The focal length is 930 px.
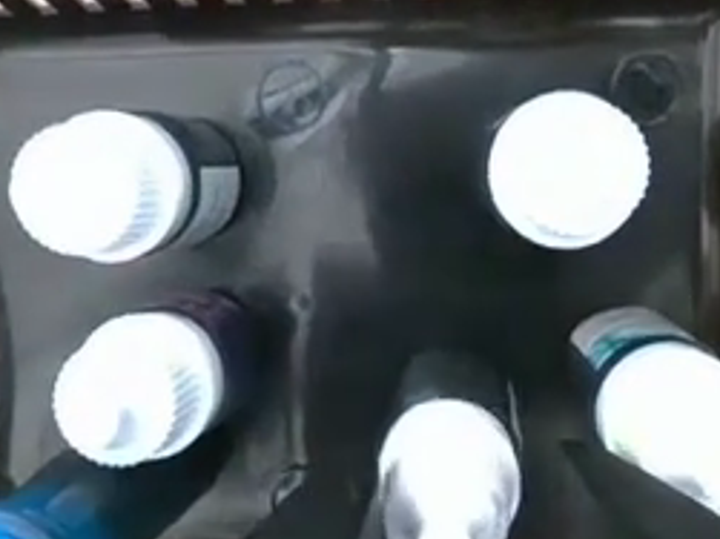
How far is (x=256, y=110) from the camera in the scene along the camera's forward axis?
149mm

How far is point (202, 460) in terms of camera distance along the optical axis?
5.66 inches

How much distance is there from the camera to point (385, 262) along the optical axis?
151 mm

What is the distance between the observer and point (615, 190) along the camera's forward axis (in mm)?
104

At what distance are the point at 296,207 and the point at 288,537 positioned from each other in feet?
0.260

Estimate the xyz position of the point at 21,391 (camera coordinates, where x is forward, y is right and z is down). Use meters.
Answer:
(0.161, -0.059, 0.021)

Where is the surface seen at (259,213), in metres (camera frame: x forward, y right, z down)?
(0.152, -0.016, -0.009)

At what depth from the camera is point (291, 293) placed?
0.153m

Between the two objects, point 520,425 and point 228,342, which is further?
point 520,425

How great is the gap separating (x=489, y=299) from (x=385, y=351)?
0.062 ft

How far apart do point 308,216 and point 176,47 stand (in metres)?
0.034

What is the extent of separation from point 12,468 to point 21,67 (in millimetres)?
69

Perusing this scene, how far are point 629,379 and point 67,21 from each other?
0.103 metres

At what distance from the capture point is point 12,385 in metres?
0.161

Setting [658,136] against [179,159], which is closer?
[179,159]

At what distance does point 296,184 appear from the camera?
0.493 ft

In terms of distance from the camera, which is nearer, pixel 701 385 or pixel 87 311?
pixel 701 385

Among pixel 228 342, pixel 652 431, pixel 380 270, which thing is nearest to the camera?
pixel 652 431

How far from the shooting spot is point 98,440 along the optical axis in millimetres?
110

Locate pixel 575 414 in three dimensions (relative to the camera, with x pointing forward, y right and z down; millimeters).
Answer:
(151, 35, 24)

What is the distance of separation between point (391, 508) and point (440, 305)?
5.4 centimetres

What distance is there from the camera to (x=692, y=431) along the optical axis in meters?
0.103

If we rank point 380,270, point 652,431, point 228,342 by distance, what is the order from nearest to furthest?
point 652,431
point 228,342
point 380,270
